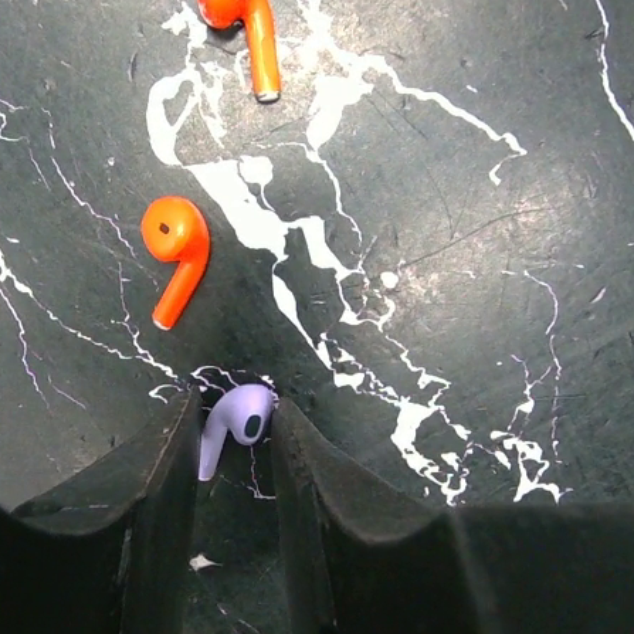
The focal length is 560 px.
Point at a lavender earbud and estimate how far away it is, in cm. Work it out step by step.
Position in the image: (243, 410)
Opposite edges: (211, 412), (244, 445)
Size in pixels = √((244 - 211)² + (445 - 412)²) = 47 px
True size ≈ 1.3 cm
Distance from the camera = focal length × true size / size in pixels = 560 × 1.3 / 47 = 15.5 cm
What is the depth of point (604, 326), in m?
0.142
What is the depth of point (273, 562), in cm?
16.4
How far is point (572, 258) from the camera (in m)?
0.138
